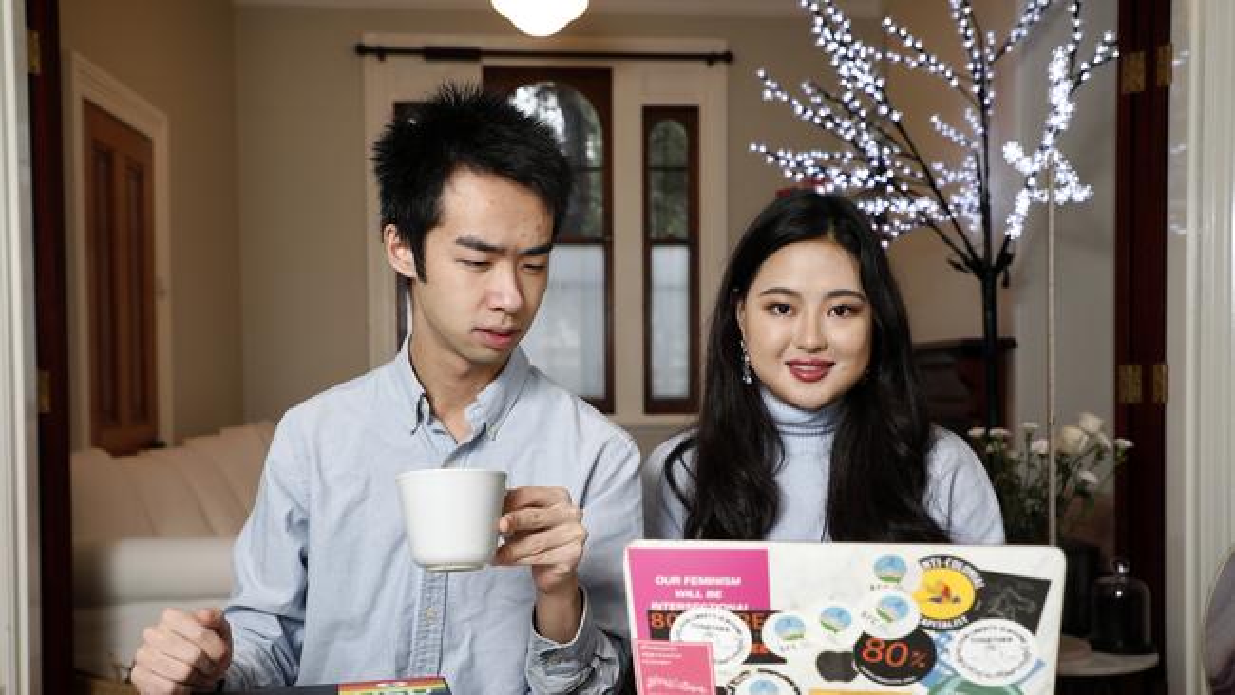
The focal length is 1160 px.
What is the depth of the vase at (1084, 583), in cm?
276.4
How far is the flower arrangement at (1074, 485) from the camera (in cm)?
259.8
